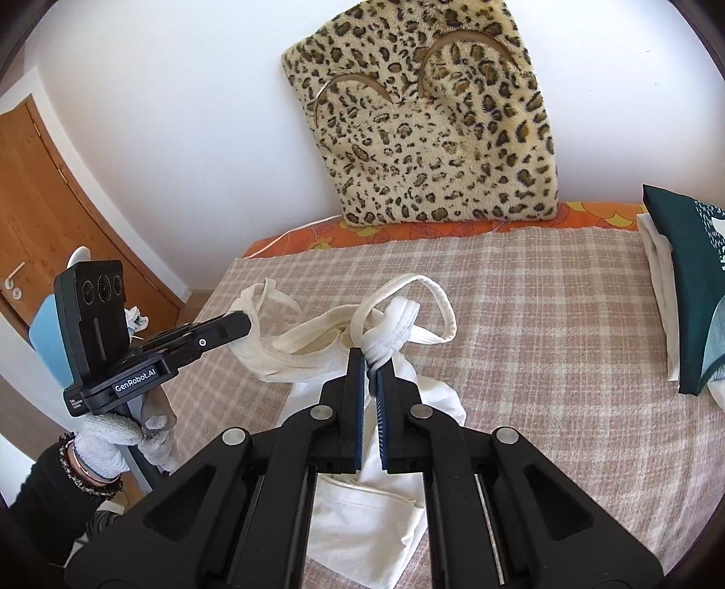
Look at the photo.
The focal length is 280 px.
point (194, 106) depth estimate	46.7 centimetres.
point (246, 135) or point (570, 426) farther away	Point (246, 135).
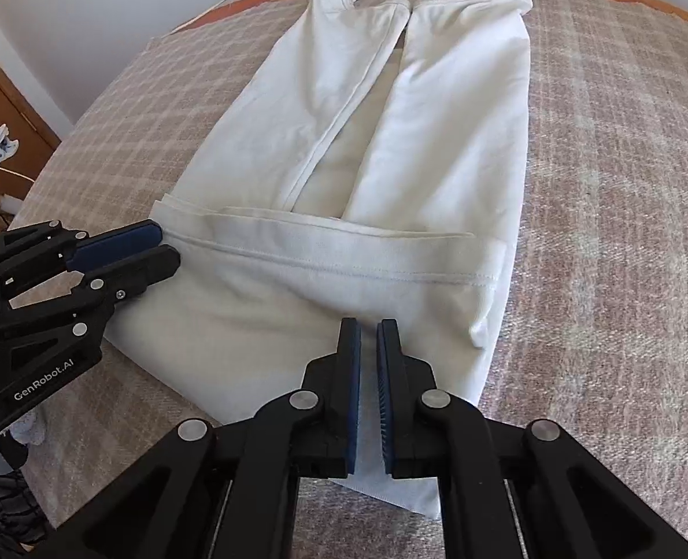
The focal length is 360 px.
point (314, 149) depth estimate	17.6 centimetres.
point (596, 400) or point (473, 75) farther away	Point (473, 75).
